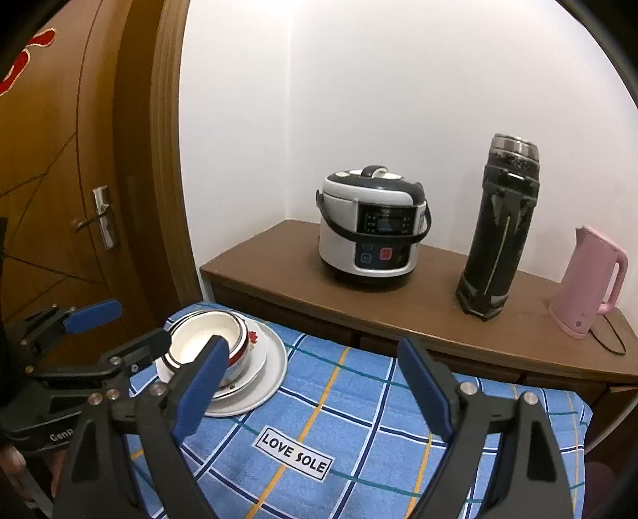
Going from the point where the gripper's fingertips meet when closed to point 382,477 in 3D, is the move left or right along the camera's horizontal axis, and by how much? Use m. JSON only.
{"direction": "right", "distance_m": 0.081}

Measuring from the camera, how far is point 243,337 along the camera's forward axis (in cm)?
29.0

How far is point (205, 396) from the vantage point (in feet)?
0.280

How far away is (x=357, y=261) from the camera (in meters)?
0.430

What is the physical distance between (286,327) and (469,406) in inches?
15.68

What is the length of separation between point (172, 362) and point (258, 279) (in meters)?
0.267

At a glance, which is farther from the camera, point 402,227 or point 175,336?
point 402,227

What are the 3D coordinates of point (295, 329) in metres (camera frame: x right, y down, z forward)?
(-0.032, 0.112, 0.471)

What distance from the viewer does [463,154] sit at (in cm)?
51.2

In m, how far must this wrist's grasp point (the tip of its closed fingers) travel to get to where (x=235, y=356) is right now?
0.178

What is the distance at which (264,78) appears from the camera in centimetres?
51.1

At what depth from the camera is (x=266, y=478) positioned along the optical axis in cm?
20.1

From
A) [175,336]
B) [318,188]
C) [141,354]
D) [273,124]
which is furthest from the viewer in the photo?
[318,188]

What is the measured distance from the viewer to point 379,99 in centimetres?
53.9

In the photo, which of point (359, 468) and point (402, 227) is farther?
point (402, 227)

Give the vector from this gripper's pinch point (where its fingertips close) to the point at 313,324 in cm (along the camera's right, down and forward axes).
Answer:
(0.2, 6.0, 31.7)

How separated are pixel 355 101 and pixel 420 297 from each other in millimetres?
564

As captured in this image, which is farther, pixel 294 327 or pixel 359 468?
pixel 294 327

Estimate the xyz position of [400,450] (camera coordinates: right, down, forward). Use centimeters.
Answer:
(11.0, 22.1, 22.9)

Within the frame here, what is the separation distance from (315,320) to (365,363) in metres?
0.125

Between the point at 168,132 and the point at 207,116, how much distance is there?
0.369ft

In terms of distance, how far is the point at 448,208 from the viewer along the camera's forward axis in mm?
601

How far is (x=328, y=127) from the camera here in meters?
0.640

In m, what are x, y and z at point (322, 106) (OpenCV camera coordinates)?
(0.034, -0.503, 0.614)

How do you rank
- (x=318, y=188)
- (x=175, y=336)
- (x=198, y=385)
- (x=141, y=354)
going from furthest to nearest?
(x=318, y=188), (x=175, y=336), (x=141, y=354), (x=198, y=385)

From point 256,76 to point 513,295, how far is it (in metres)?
0.862

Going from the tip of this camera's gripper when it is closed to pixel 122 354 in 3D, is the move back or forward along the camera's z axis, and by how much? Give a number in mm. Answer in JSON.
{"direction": "back", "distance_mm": 28}
